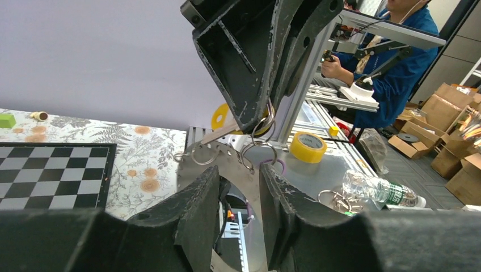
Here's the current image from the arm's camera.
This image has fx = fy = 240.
* **the bottle near [373, 188] len:** 9 inches
* **measured distance the tape roll near [308, 145] to the bottle near [373, 188]:** 9 inches
* **width across the tape roll near [308, 145]:** 4 inches
* **the bottle near [373, 188] grasp width:** 2 inches
* **the tape roll near [308, 145] distance to camera:** 30 inches
